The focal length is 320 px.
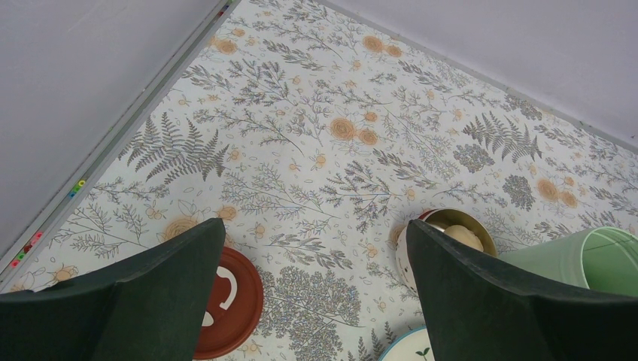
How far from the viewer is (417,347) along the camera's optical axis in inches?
14.56

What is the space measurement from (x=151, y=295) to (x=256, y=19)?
55.0cm

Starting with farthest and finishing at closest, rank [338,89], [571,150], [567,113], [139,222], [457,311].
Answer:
[567,113]
[571,150]
[338,89]
[139,222]
[457,311]

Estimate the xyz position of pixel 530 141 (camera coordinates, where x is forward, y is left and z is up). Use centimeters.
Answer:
(56.9, -37.2, 7.5)

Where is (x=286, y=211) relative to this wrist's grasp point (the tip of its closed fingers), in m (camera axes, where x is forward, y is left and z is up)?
(0.264, 0.042, -0.017)

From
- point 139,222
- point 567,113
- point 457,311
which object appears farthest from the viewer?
point 567,113

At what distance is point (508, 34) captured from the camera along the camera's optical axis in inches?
22.00

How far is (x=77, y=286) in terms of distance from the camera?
0.236ft

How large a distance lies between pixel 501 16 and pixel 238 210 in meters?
0.53

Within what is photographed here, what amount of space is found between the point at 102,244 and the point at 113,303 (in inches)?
13.42

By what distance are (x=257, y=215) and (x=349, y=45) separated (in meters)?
0.35

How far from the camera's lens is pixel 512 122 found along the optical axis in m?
0.58

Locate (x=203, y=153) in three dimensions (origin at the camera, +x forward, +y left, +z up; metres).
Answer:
(0.419, 0.152, 0.040)

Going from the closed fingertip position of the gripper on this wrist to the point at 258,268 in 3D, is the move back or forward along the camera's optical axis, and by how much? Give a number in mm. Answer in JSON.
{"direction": "forward", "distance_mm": 228}

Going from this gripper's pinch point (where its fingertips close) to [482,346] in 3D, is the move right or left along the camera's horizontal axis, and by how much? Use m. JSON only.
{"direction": "right", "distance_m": 0.043}

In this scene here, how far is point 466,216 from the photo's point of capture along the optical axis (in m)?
0.41

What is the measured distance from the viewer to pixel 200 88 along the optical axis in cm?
45.9

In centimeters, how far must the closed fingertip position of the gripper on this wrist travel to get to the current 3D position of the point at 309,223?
26.6

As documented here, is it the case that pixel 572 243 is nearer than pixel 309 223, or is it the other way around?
pixel 572 243

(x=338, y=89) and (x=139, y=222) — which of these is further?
(x=338, y=89)

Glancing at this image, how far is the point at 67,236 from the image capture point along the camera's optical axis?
0.34m

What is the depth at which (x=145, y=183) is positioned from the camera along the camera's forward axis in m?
0.39

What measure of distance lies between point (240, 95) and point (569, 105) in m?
0.63

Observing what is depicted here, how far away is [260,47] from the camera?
1.692 ft

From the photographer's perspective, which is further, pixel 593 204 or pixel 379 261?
pixel 593 204

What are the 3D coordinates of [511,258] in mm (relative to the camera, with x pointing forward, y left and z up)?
(391, -232, -91)

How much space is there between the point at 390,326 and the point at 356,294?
53mm
